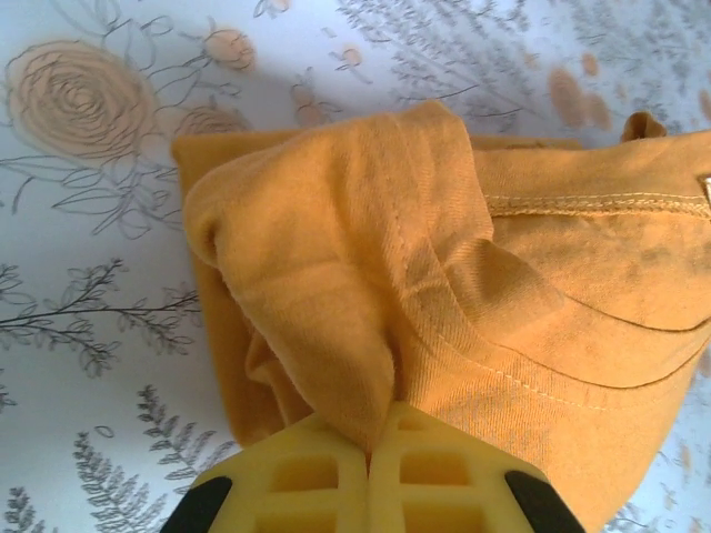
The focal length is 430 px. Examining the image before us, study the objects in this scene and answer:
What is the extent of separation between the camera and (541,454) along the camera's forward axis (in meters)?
0.119

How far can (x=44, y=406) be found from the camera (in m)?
0.117

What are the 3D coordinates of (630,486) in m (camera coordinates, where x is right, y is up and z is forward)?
(0.093, -0.075, 0.147)

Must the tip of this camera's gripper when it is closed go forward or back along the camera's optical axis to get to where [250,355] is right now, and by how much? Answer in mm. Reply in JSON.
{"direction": "forward", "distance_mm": 43}

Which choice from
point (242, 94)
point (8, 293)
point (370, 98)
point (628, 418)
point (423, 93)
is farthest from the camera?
point (423, 93)

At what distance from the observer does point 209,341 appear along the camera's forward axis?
143mm

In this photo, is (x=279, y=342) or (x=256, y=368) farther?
(x=256, y=368)

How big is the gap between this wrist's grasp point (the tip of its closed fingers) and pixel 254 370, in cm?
5.3

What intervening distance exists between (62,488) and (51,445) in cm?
1.2

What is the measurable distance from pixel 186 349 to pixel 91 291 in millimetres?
33

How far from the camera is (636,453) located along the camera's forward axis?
0.469ft

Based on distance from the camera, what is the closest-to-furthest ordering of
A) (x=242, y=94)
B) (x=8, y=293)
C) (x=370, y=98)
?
(x=8, y=293), (x=242, y=94), (x=370, y=98)

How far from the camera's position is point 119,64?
0.467 ft

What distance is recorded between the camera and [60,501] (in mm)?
116

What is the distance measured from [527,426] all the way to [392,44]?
0.185m

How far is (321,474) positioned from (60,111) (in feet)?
0.433

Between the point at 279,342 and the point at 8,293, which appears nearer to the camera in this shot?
the point at 279,342

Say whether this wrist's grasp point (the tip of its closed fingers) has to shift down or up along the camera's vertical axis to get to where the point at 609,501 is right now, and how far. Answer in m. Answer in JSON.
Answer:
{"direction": "down", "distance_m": 0.043}

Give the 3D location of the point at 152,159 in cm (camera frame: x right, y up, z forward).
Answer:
(-6.9, 3.6, 14.3)

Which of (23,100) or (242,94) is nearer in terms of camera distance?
(23,100)

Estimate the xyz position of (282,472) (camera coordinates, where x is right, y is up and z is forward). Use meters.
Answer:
(-0.012, -0.033, 0.070)

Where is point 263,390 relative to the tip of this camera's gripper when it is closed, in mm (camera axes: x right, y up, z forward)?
(-33, -6, 48)

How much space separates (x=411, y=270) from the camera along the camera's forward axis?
0.297 feet

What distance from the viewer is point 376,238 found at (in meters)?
0.090

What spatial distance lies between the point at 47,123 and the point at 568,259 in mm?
164

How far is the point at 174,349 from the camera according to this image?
13.7 centimetres
